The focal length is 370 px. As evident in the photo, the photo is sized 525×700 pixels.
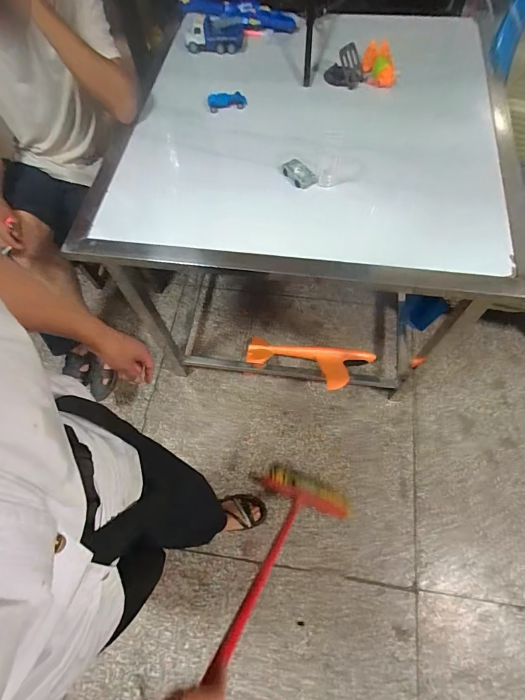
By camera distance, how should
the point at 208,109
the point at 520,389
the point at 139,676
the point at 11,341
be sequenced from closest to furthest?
the point at 11,341, the point at 208,109, the point at 139,676, the point at 520,389

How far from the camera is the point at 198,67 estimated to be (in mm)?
916

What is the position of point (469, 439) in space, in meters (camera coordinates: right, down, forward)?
(0.684, 0.297, 1.206)

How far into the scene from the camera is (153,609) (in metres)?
1.018

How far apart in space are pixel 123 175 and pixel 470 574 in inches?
56.61

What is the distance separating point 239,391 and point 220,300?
1.361ft

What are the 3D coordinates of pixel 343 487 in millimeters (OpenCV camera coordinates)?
(255, 431, 1139)

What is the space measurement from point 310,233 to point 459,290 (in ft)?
1.369

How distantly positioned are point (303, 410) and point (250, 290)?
0.519 metres

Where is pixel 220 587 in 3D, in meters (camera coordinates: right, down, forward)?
(-0.120, 0.683, 1.042)

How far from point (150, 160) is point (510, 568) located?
4.800ft

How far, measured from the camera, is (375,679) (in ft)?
3.071

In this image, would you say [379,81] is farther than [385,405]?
No

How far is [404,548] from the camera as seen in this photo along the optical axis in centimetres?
106.3

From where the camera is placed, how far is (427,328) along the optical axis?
1.304 metres

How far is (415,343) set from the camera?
1324 millimetres

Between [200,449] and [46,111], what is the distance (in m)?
1.030

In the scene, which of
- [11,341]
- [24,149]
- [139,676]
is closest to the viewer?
[11,341]

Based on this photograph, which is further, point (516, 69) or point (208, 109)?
point (516, 69)

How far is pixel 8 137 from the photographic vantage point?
1030 millimetres

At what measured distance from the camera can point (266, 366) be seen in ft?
4.043

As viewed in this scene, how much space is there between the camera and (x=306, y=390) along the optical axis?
4.211ft
